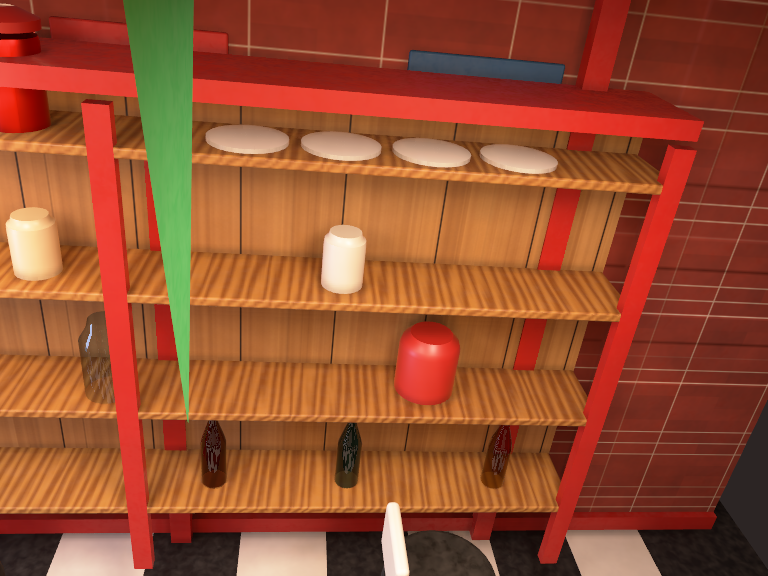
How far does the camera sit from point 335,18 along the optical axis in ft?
7.76

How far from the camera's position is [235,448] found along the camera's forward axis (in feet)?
10.47

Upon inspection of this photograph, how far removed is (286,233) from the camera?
2.67 meters

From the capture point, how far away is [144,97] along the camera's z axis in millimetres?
699

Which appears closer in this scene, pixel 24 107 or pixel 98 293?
pixel 24 107

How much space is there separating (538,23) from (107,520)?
3075mm

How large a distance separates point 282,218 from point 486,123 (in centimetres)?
91.3

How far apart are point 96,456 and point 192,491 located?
1.662 feet

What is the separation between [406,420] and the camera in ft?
8.99

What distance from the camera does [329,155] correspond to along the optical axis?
2196 mm

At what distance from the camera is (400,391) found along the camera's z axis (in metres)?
2.85

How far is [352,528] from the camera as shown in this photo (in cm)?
360.0

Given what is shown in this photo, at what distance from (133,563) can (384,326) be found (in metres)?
1.78

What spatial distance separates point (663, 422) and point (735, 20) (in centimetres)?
198.1

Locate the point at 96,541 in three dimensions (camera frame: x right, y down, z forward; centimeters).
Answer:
(-147.0, 129.6, 340.6)

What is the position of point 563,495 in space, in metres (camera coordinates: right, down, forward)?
(0.822, 0.951, 3.052)

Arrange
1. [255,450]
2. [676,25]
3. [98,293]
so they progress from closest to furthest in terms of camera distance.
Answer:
[98,293] → [676,25] → [255,450]

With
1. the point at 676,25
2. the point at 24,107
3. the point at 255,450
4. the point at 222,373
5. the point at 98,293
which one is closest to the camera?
the point at 24,107

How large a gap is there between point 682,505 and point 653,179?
7.600 feet

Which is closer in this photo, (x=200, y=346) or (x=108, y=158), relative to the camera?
(x=108, y=158)

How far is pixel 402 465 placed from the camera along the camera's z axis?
3.22 metres

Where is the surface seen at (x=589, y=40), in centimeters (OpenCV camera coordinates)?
(75.2, -90.6, 243.9)

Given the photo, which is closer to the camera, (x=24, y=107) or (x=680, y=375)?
(x=24, y=107)
